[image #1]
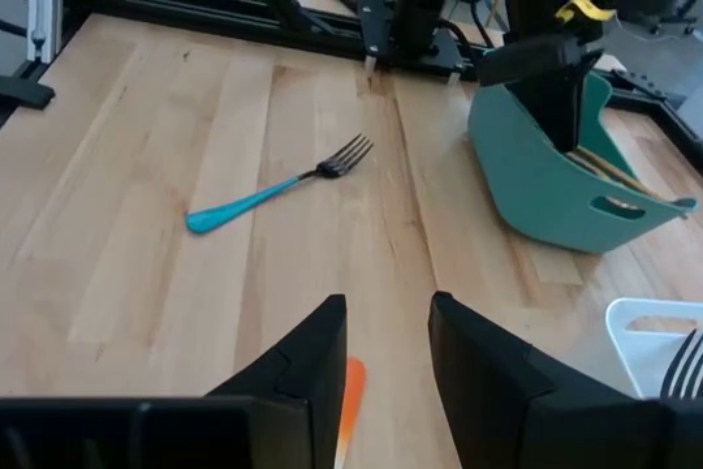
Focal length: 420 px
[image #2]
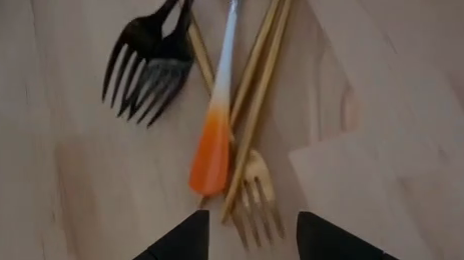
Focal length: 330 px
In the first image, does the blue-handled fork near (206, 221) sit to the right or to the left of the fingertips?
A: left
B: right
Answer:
A
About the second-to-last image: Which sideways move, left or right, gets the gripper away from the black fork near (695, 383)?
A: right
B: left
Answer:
B
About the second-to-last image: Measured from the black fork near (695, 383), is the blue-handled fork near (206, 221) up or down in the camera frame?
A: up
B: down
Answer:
A
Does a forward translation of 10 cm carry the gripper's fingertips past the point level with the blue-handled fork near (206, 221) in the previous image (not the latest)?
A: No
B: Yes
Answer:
A
